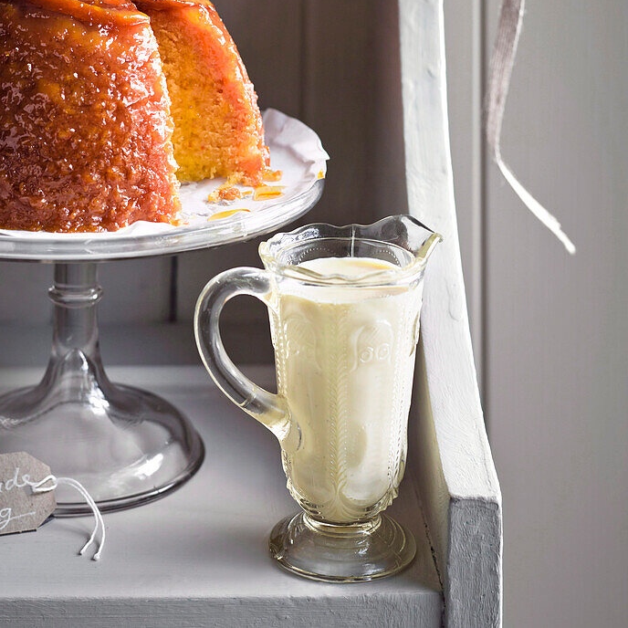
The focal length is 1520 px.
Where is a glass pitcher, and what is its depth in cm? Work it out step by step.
Position in the image: (333, 385)
Edge pixels: (327, 225), (342, 580)
Span in the image = √((342 - 327)² + (580 - 225)²) = 355 px
True span ≈ 16.0 cm
Distance = focal length × true span / span in the image = 1520 × 16.0 / 355 = 68.5 cm
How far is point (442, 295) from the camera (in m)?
0.73
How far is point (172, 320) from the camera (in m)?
0.93
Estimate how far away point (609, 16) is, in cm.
91.3
